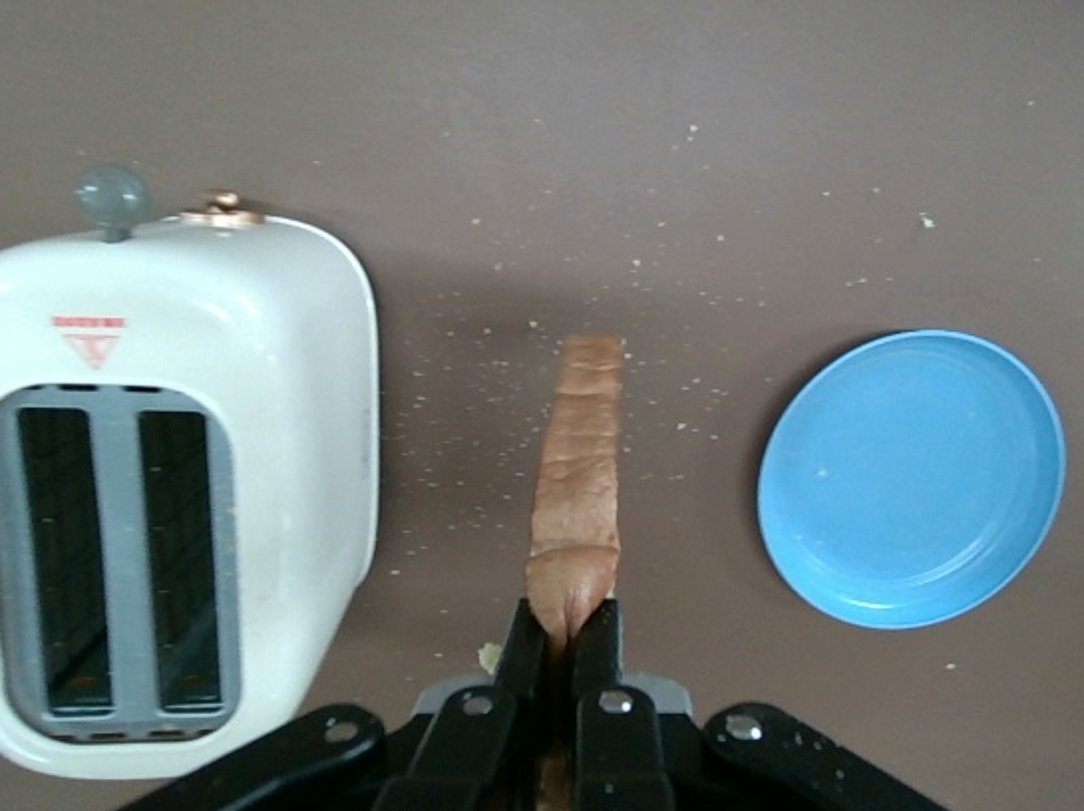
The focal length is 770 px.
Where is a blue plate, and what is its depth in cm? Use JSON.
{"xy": [913, 468], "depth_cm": 49.3}
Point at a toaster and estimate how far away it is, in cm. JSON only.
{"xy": [176, 368], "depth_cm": 27.7}
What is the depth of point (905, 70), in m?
0.443
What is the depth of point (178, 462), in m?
0.295
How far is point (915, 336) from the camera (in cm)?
46.1
